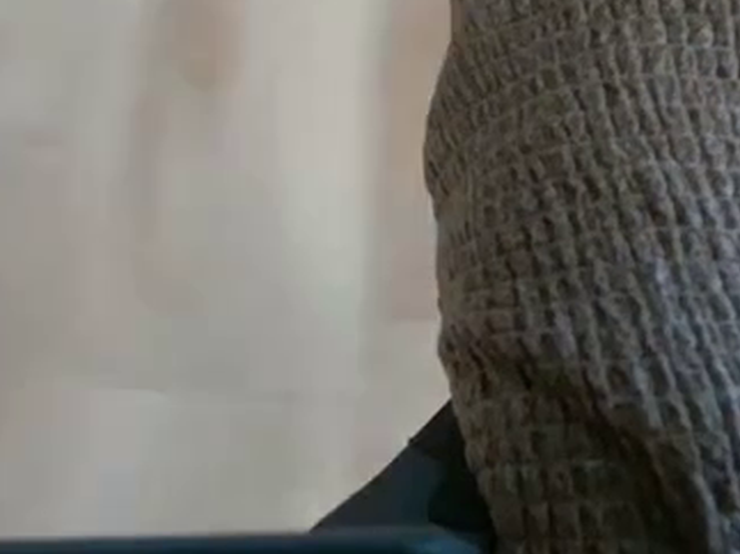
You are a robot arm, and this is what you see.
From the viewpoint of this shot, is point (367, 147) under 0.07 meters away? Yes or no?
no
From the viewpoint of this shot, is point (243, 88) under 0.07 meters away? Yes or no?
no
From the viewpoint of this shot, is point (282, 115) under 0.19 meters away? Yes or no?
yes
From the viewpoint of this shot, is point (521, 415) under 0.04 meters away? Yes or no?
no
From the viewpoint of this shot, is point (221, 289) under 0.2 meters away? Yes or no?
yes
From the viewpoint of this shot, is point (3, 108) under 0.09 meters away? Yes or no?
no
